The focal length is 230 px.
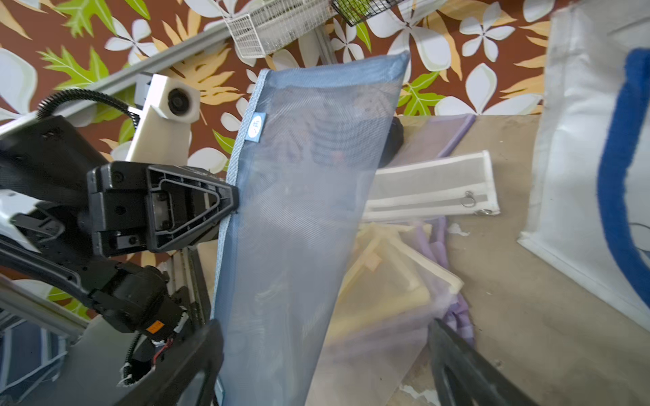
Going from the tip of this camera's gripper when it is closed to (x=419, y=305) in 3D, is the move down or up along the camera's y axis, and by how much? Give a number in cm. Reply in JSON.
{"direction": "down", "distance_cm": 5.5}

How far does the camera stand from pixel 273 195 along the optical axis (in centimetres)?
15.1

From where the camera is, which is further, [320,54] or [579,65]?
[320,54]

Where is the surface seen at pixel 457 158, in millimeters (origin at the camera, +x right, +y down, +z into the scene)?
(223, -69, 379)

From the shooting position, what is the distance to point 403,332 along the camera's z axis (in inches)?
10.68

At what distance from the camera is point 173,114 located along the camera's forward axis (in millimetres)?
198

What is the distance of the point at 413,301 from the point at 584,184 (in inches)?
7.19

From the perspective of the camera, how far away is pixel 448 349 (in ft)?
0.259

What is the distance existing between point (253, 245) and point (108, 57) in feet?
2.110

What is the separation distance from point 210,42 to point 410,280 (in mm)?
694

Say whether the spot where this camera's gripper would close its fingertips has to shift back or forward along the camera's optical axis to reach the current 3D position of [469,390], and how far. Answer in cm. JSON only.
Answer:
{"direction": "back", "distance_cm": 2.6}

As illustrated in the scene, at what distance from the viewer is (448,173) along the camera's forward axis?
1.221 feet

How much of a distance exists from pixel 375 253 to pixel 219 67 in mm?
638

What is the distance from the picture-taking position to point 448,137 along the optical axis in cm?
51.7

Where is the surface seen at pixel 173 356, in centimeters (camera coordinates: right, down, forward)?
(-4.8, 4.6, 7.3)

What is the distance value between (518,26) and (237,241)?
58.8 centimetres

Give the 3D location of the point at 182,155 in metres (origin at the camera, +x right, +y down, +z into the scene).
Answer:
(-0.137, -0.043, 0.221)

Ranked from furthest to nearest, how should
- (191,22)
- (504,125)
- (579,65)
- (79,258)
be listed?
(191,22) > (504,125) > (79,258) > (579,65)

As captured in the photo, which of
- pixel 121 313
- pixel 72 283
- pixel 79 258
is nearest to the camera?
pixel 79 258

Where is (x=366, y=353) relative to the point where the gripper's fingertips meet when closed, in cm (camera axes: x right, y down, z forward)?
(5.1, 11.8, 17.8)

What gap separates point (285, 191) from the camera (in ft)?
0.479

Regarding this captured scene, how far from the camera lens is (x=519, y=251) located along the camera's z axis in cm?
28.6

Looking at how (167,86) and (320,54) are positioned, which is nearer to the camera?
(167,86)

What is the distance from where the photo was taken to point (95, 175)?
0.535 ft

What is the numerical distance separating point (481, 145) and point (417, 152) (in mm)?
121

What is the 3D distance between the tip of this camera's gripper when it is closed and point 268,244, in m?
0.072

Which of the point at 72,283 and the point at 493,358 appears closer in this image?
the point at 493,358
